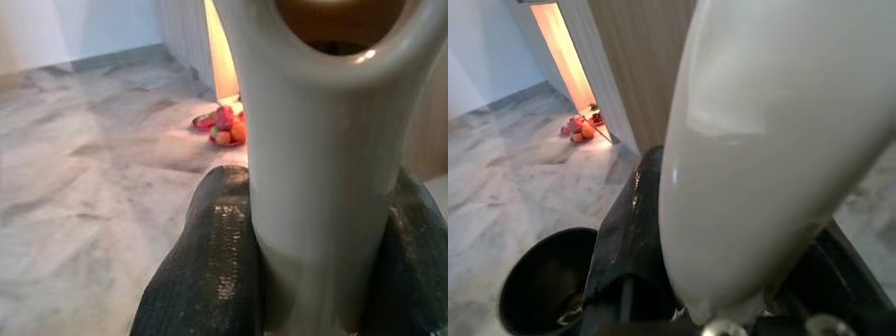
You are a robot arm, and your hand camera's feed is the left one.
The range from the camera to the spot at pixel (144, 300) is 6.6 centimetres.
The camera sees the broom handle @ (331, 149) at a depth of 5.5 centimetres.
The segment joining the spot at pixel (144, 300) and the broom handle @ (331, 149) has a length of 3.3 centimetres.
